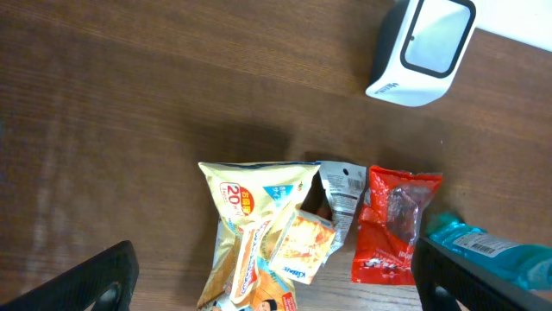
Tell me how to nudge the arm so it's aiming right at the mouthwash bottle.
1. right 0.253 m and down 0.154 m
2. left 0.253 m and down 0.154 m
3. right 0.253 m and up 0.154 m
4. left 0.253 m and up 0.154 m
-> 1
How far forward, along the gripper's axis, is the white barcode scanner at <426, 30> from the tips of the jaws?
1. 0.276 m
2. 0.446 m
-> 1
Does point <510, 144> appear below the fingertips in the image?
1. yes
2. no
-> 2
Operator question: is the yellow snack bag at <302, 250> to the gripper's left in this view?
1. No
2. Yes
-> 1
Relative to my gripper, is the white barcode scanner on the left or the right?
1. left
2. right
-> 2
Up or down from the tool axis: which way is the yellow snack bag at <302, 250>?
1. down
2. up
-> 1
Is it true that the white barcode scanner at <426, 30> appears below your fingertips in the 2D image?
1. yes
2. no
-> 2
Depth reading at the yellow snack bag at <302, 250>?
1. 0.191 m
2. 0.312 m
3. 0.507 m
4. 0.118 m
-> 2
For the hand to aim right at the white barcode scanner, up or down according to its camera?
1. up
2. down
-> 1
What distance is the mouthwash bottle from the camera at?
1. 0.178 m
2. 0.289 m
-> 2
